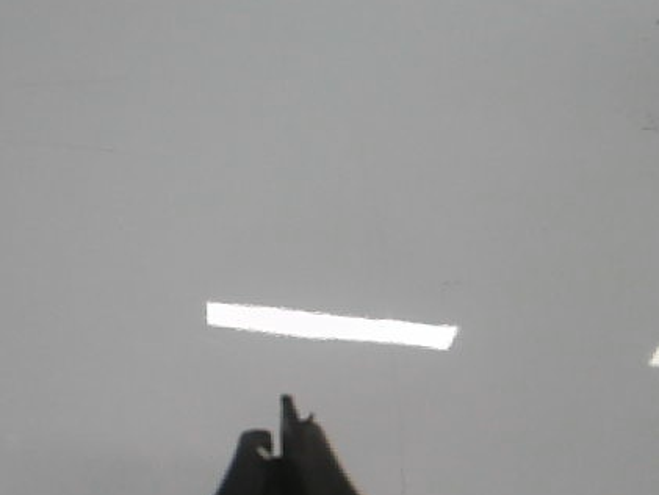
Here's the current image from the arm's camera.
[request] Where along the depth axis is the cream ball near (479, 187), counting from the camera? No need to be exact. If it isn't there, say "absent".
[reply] absent
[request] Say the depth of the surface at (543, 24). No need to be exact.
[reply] Roughly 41 centimetres from the viewpoint.
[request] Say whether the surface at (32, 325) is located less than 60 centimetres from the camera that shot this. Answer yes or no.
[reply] yes
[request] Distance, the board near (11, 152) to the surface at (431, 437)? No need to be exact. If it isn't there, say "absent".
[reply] I get 25 centimetres.
